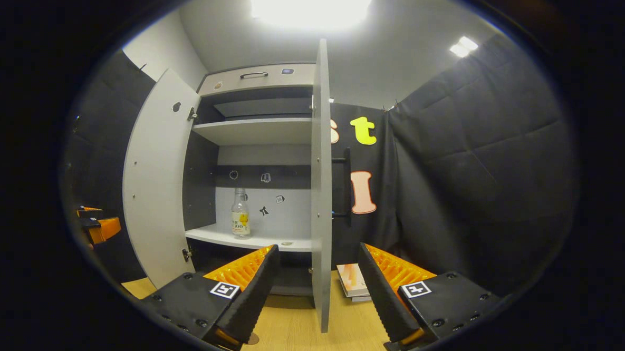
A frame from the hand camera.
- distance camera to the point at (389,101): 134 cm
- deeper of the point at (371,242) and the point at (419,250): the point at (371,242)
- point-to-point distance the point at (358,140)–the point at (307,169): 61 cm
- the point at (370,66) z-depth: 97 cm
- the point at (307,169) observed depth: 80 cm
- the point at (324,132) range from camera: 26 cm
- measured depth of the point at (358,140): 119 cm
